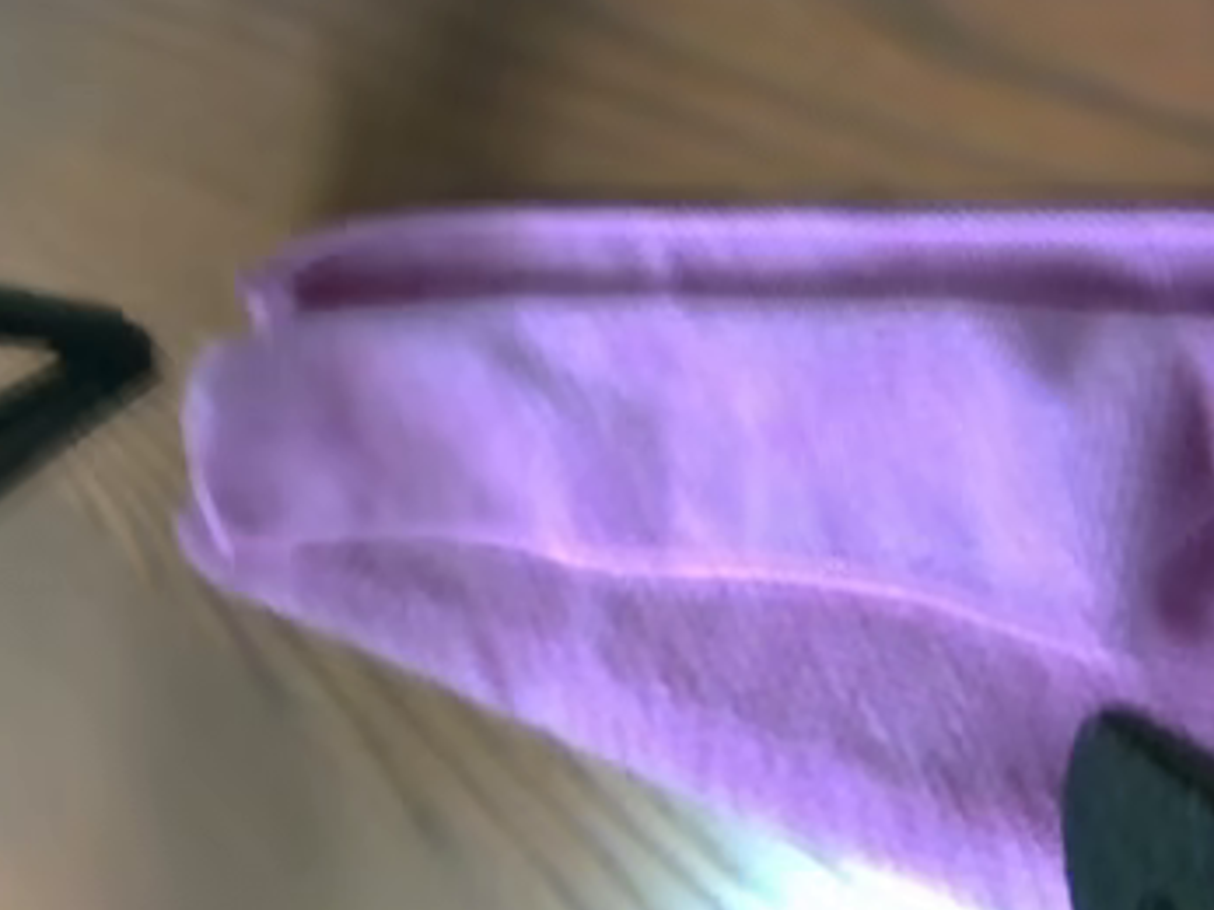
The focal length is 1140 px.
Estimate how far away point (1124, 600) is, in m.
0.179
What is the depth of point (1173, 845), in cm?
7.9
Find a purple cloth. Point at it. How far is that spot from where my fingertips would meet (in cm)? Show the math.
Where the fingertips would meet: pixel (502, 792), depth: about 9.5 cm
Purple cloth: pixel (806, 491), depth: about 22.1 cm
Forward = object depth - fingertip depth = 22.1 - 9.5 = 12.6 cm
Right of the fingertips: about 5.9 cm
Down from the fingertips: about -1.2 cm
Distance = sqrt(forward^2 + right^2 + down^2) = sqrt(12.6^2 + 5.9^2 + (-1.2)^2) = 14.0 cm
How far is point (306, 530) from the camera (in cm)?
33.2
